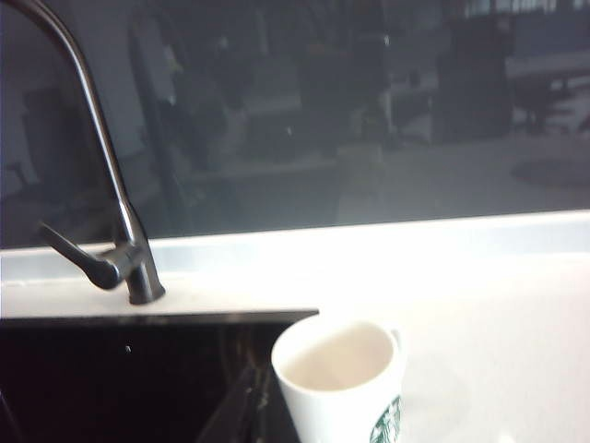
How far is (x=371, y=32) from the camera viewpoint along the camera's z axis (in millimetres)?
483

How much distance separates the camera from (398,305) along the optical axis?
48.5 centimetres

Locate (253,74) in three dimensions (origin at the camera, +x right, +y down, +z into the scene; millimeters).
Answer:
(-59, -182, 523)

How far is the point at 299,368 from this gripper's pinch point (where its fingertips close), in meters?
0.22

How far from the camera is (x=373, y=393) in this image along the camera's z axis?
253mm

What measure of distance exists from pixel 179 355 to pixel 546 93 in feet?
1.70

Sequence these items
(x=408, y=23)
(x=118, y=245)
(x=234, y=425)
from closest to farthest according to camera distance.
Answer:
1. (x=234, y=425)
2. (x=408, y=23)
3. (x=118, y=245)

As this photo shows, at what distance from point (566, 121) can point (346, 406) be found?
0.43 metres

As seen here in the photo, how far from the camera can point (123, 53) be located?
0.54 m

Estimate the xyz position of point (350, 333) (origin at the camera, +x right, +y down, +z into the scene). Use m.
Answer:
(0.038, 0.085, 0.316)

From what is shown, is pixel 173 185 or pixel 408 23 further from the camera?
pixel 173 185

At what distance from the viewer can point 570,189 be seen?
509mm

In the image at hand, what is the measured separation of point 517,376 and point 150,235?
0.51m

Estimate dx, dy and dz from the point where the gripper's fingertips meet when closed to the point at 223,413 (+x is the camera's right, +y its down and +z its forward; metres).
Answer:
(-0.006, -0.001, -0.016)

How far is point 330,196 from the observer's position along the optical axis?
0.56 metres

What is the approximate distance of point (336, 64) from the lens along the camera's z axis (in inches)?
19.76

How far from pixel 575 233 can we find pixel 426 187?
0.18 meters

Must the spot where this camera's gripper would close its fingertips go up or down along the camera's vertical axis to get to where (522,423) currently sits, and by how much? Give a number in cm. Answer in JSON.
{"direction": "down", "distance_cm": 11.6}

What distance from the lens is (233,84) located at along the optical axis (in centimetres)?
53.2

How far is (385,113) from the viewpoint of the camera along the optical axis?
1.686 ft

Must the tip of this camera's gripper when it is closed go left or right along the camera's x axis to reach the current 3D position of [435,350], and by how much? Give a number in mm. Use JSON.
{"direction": "right", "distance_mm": 139}

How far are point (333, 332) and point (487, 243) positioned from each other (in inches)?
12.09

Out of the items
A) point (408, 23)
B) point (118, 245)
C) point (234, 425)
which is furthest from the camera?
point (118, 245)

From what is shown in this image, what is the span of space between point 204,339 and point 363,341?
0.25m

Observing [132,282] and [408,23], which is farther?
[132,282]

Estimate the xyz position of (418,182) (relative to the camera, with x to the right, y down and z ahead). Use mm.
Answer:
(151, -49, 538)
